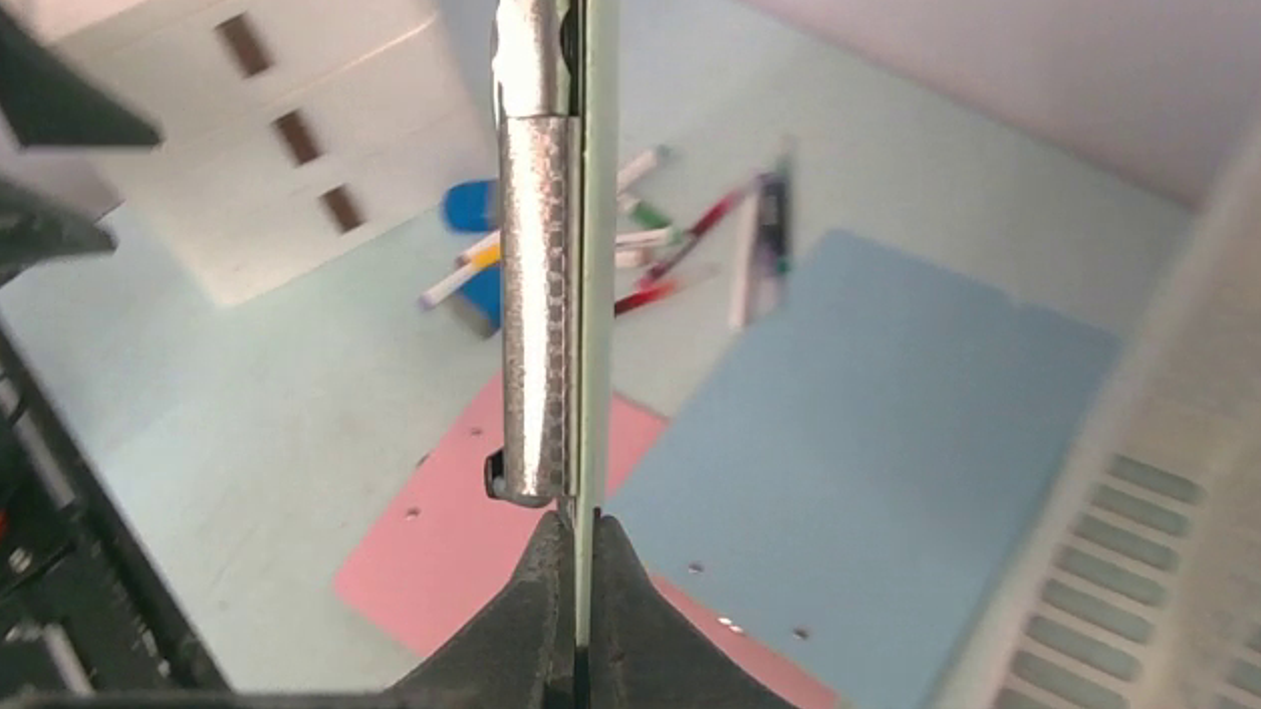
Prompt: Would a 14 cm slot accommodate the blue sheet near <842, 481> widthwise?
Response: Nope.

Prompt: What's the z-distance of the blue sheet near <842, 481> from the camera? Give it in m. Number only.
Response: 0.547

